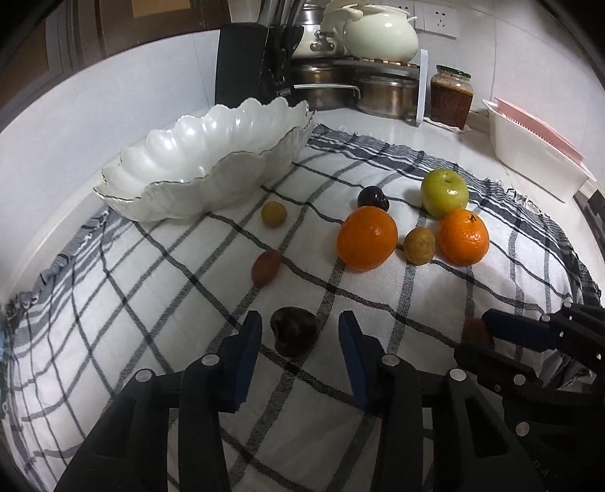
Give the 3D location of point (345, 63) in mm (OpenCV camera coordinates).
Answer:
(90, -384, 335)

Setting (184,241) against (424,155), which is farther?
(424,155)

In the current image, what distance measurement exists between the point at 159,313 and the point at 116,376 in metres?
0.066

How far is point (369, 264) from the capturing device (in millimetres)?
148

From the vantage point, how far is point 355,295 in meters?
0.150

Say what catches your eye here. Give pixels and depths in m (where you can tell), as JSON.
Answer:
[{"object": "dark plum", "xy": [294, 331], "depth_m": 0.119}, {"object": "black-and-white checked cloth", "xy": [159, 341], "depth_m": 0.138}, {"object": "white-and-pink bin", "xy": [529, 159]}, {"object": "dark-filled glass jar", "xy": [453, 97]}, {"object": "white desk", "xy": [427, 140], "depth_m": 0.327}]

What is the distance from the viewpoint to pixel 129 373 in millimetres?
120

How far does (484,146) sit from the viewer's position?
330mm

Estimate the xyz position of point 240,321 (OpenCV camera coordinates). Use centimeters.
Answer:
(-3.9, 4.2, 14.6)

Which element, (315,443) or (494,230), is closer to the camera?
(315,443)

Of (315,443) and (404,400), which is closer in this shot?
(404,400)

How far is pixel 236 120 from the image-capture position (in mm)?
328

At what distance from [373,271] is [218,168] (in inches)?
5.32

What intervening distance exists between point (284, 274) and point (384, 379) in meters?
0.111

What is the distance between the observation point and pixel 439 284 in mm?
148

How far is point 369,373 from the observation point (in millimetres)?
71

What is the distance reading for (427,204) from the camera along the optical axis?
7.18 inches

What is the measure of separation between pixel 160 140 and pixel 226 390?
1.265ft
